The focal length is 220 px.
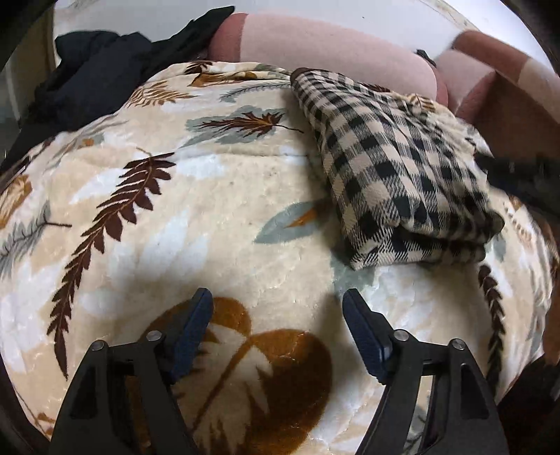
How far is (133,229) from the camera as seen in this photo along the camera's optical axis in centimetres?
13.6

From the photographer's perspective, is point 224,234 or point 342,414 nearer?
point 342,414

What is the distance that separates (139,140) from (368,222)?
265 millimetres

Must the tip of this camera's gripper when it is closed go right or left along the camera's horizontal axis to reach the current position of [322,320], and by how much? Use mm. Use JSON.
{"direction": "right", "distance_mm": 26}

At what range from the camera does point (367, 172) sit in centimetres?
12.7

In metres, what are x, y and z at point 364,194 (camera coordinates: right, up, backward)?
(0.053, 0.025, -0.123)

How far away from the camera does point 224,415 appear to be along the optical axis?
0.077 metres

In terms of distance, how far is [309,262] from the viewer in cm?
14.1

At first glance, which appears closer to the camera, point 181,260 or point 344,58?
point 181,260

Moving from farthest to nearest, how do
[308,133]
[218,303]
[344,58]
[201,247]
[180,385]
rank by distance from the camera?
[344,58], [308,133], [201,247], [218,303], [180,385]

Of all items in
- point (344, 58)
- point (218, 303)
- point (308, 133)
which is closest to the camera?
point (218, 303)

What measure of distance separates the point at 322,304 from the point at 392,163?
10.1cm

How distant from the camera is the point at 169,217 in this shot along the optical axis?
147 millimetres

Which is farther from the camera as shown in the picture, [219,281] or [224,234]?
[224,234]

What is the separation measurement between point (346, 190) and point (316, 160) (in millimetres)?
89

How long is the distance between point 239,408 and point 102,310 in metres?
0.101

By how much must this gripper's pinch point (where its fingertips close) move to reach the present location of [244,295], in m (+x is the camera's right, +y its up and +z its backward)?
(-0.019, -0.001, 0.009)

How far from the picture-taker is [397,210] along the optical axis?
4.36 inches

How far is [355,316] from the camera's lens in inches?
3.53

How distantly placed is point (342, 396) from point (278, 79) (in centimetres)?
57.6

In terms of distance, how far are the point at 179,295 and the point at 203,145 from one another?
15.2cm

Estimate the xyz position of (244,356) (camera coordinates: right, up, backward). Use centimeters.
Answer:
(-1.8, -6.4, -9.9)

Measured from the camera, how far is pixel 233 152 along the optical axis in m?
0.197

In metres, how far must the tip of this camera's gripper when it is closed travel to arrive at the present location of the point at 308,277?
0.021

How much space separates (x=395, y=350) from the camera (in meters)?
0.063

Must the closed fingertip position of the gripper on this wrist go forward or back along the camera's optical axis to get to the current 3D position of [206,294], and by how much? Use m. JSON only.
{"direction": "back", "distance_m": 0.026}

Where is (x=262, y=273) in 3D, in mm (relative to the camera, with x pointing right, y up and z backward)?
(-10, -24, -132)
